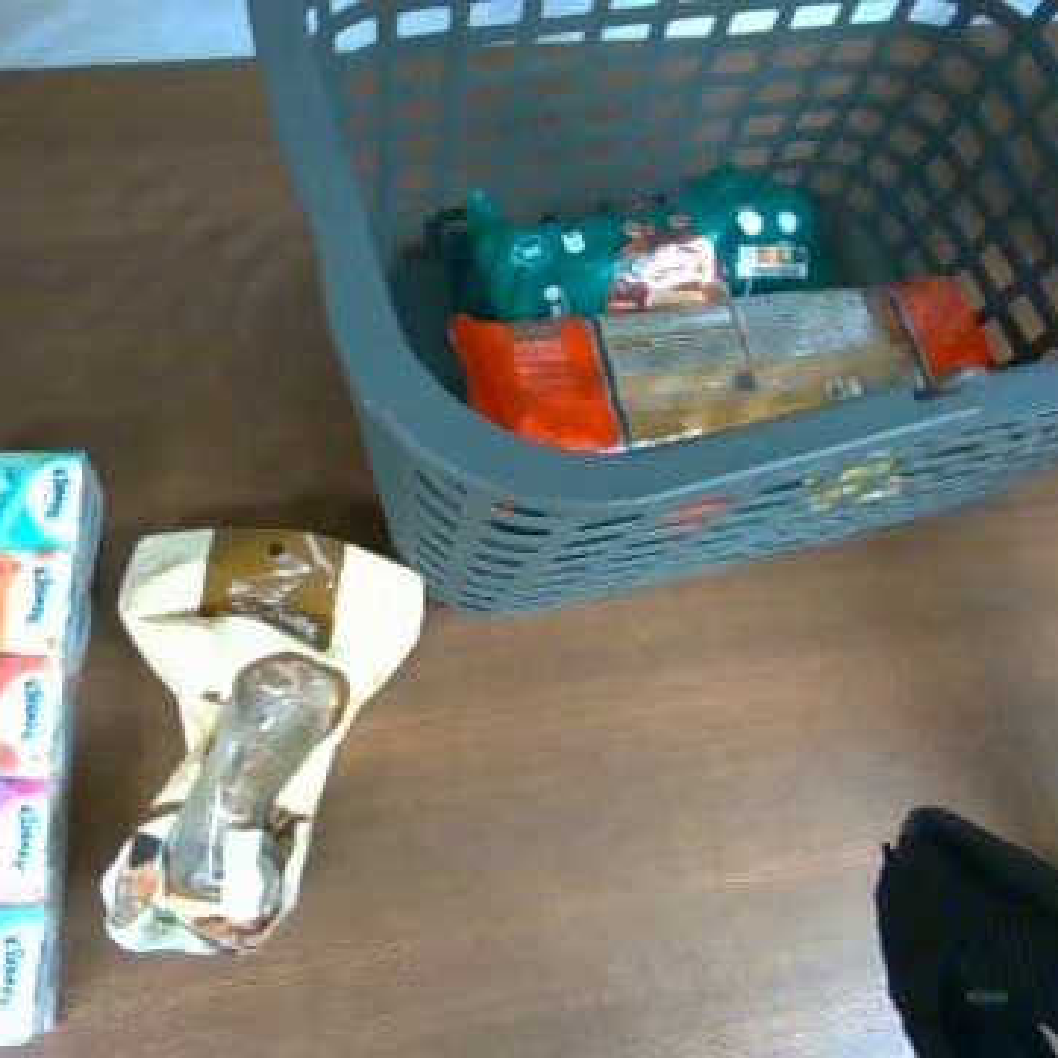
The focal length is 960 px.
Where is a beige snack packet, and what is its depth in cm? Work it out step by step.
Position in the image: (274, 615)
Opposite edges: (252, 951), (274, 531)
Span in pixels = √((274 - 252)² + (951 - 531)²) = 421 px
Physical span ≈ 19.3 cm
Depth = focal length × physical span / span in pixels = 960 × 19.3 / 421 = 44.0 cm
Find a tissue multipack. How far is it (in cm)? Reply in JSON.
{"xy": [13, 533], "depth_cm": 45.8}
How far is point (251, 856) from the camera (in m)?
0.42
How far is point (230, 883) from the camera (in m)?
0.41
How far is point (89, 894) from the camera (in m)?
0.45
